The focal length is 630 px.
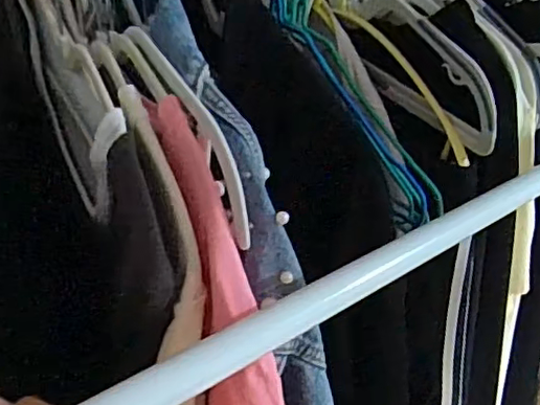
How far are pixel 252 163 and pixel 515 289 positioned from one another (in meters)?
0.335

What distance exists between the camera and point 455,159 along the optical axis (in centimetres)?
54.4

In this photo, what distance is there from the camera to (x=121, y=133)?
0.385m

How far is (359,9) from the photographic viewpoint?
0.608 metres

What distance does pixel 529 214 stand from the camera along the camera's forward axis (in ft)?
1.851

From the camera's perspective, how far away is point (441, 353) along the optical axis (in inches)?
23.82

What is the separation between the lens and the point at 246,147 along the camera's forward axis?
1.322ft

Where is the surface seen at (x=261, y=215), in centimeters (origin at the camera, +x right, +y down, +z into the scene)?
(-0.4, 0.8, 39.8)

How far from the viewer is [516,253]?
580 millimetres

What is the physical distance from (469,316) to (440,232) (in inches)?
7.37

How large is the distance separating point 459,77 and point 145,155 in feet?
0.915

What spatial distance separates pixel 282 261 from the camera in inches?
15.88

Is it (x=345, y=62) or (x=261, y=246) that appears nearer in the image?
(x=261, y=246)

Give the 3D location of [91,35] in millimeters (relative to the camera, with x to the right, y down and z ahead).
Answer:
(-123, -118, 494)

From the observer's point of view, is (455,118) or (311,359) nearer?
(311,359)

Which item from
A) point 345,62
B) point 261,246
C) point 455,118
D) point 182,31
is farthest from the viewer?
point 345,62

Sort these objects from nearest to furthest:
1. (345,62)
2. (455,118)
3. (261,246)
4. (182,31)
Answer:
(261,246) → (182,31) → (455,118) → (345,62)

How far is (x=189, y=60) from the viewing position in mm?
436

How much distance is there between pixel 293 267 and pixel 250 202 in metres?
0.050

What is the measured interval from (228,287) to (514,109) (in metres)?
0.306

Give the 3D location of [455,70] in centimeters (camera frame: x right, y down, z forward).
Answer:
(15.9, -11.3, 52.9)

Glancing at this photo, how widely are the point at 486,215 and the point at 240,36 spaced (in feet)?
0.833
